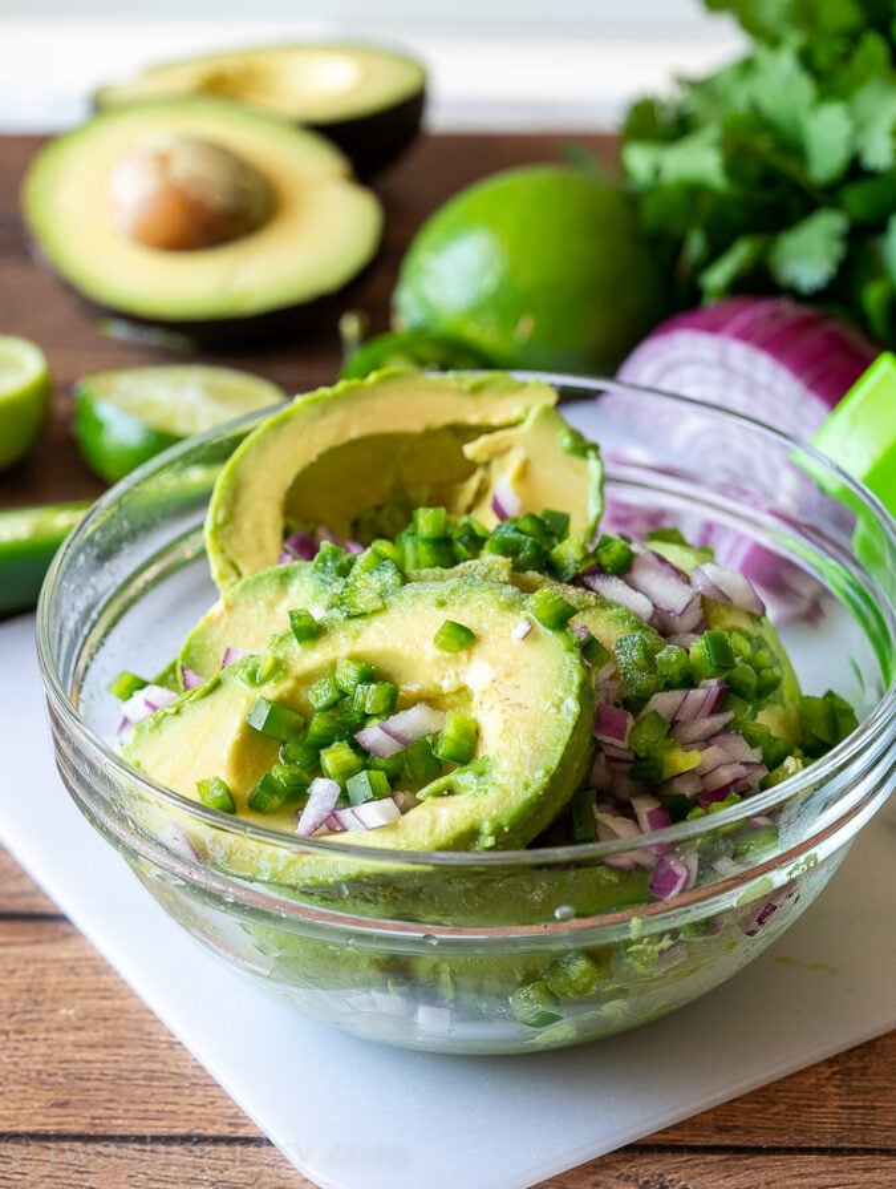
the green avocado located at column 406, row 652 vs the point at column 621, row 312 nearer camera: the green avocado located at column 406, row 652
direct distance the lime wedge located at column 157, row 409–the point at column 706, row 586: 21.5 cm
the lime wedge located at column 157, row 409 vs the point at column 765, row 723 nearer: the point at column 765, row 723
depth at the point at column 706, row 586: 47.7 cm
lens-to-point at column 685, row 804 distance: 45.0 cm
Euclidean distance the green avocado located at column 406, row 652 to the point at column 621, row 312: 24.7 cm
